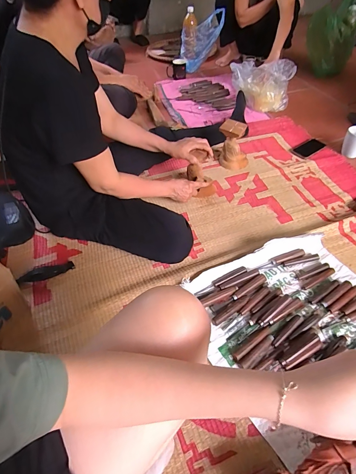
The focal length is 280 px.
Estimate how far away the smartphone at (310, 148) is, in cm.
121.4
